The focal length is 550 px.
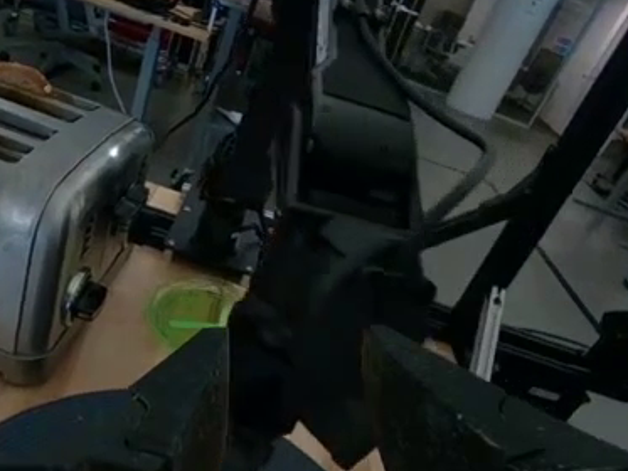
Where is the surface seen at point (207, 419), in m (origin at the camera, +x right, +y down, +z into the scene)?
(-0.016, 0.028, 0.080)

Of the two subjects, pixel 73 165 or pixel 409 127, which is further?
pixel 73 165

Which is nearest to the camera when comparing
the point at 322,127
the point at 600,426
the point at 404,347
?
the point at 404,347

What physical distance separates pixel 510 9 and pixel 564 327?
11.204 ft

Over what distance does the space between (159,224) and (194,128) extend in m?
2.634

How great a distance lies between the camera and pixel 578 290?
3.792 m

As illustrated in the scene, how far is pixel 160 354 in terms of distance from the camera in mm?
555

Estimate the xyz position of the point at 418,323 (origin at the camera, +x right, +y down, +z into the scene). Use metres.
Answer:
(0.046, 0.040, 0.248)

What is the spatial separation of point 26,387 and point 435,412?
47.4cm

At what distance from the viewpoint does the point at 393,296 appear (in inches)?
9.54

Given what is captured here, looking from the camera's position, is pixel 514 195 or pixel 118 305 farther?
pixel 514 195

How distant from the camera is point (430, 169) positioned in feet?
15.671

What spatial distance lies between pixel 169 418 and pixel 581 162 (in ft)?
2.306

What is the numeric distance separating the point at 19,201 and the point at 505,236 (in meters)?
0.580

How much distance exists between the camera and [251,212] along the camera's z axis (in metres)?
0.758

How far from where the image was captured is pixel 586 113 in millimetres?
658

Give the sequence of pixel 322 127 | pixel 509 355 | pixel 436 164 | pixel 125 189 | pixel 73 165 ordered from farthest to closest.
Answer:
pixel 436 164 → pixel 509 355 → pixel 125 189 → pixel 73 165 → pixel 322 127

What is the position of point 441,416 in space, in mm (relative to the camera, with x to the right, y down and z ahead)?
(17, 24, 73)

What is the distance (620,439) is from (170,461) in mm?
2869

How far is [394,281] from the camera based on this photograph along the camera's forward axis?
24.0 cm

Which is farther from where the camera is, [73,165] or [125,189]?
[125,189]

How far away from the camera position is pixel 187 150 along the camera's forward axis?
3.177 meters

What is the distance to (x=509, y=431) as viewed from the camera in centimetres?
6.6
